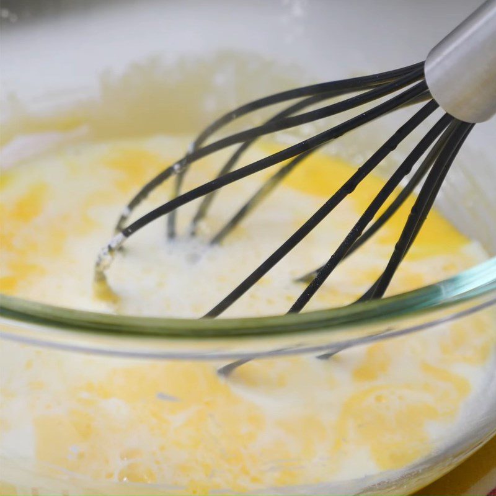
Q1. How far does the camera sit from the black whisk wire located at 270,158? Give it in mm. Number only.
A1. 327

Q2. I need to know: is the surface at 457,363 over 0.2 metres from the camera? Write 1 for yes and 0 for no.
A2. 1

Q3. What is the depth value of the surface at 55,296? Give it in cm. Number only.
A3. 40.6

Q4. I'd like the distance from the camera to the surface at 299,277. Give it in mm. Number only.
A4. 406

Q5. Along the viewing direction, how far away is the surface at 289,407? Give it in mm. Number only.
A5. 282

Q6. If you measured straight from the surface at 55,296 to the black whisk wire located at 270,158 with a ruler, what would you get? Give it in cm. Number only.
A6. 12.3

